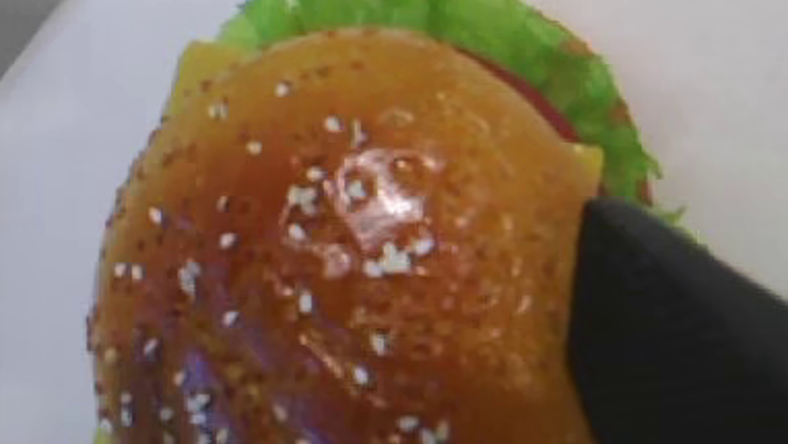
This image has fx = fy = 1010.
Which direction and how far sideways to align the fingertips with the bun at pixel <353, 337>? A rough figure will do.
Roughly 11 mm to the right.
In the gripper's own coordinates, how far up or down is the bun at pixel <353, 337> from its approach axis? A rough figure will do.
Target offset 7 mm down.
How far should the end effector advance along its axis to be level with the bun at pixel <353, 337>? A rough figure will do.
Approximately 6 mm.
